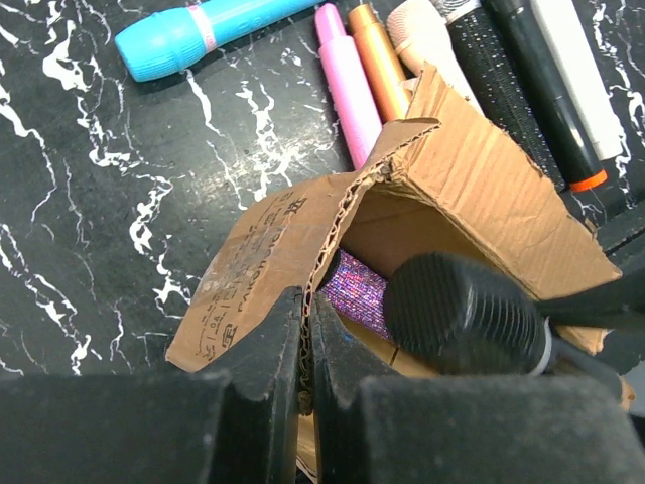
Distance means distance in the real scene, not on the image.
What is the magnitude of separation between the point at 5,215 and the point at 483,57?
43.0cm

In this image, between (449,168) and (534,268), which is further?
(534,268)

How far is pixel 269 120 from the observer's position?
38.8 cm

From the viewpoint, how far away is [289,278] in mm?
146

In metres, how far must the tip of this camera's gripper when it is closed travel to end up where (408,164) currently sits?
0.106

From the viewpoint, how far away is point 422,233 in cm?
26.1

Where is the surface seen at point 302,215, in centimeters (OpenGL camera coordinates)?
(-0.8, 1.0, -17.0)

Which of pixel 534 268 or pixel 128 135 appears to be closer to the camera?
pixel 534 268

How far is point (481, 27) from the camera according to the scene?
0.397 meters

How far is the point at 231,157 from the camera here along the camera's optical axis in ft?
1.244

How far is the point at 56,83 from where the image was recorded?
0.349 metres

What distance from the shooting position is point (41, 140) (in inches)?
13.57

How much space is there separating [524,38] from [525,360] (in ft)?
1.180

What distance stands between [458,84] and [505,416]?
0.412m

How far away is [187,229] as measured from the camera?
369 mm

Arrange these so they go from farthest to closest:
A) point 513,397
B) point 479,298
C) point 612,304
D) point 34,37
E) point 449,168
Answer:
point 34,37 > point 449,168 > point 612,304 > point 479,298 > point 513,397

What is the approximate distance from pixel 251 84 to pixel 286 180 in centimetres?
9.1

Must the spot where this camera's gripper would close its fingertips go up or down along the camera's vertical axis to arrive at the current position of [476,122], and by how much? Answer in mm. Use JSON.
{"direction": "up", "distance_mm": 85}

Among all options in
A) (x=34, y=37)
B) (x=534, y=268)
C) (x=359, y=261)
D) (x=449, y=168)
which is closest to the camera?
(x=449, y=168)

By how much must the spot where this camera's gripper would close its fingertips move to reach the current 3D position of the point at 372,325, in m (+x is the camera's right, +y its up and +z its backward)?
(0.042, -0.041, -0.165)

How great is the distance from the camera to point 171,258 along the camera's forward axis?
36.6 centimetres

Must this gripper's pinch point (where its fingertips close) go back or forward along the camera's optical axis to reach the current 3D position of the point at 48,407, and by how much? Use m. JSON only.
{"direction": "back", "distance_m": 0.118}

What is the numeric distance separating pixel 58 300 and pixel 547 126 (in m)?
0.468

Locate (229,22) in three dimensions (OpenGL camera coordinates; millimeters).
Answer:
(-75, 177, -349)

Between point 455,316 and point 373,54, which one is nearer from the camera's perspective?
point 455,316

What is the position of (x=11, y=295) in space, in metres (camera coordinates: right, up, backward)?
(-0.247, -0.043, -0.337)

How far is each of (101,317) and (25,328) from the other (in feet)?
0.188
